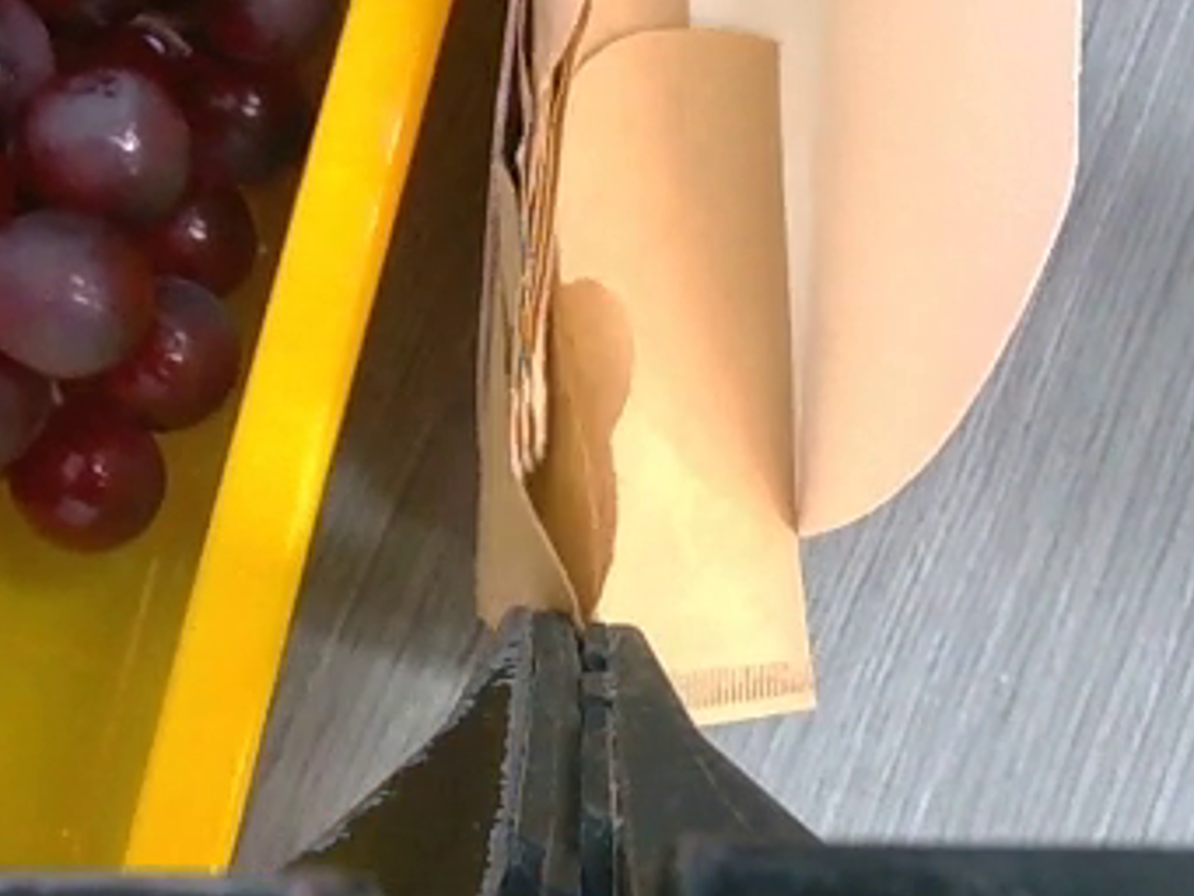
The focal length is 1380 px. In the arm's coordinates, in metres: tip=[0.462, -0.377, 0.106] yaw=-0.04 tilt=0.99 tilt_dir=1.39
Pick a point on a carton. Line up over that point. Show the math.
Carton: at (786, 141)
Where the gripper would land: (474, 638)
Error right in the picture ≈ 0.051 m
Error up in the picture ≈ 0.084 m
Picture right, in the arm's axes = (cos(yaw), sin(yaw)) = (cos(-0.04), sin(-0.04)) = (0.999, -0.040)
Picture up, in the arm's axes = (-sin(yaw), cos(yaw)) = (0.040, 0.999)
Move = error right × picture right + error up × picture up = 0.051 × (0.999, -0.040) + 0.084 × (0.040, 0.999) = (0.054, 0.082) m
New position = tip + move = (0.462, -0.377) + (0.054, 0.082) = (0.516, -0.295) m
Length of the move = √(0.054² + 0.082²) = 0.098 m
Lined up already (within 0.02 m)? 0.098 ≥ 0.02, so no
